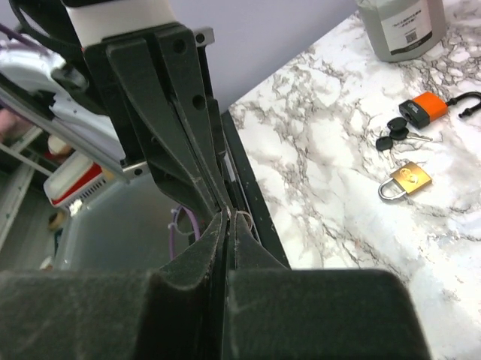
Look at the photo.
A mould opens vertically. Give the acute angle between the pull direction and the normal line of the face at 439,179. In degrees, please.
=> 0 deg
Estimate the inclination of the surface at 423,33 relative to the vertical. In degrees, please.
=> 2 deg
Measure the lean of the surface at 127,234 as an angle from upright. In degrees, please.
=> 89 deg
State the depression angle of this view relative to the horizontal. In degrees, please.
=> 40 deg
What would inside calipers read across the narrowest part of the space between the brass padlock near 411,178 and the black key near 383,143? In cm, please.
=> 4.5 cm
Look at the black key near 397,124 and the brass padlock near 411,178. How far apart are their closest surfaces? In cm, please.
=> 5.8 cm
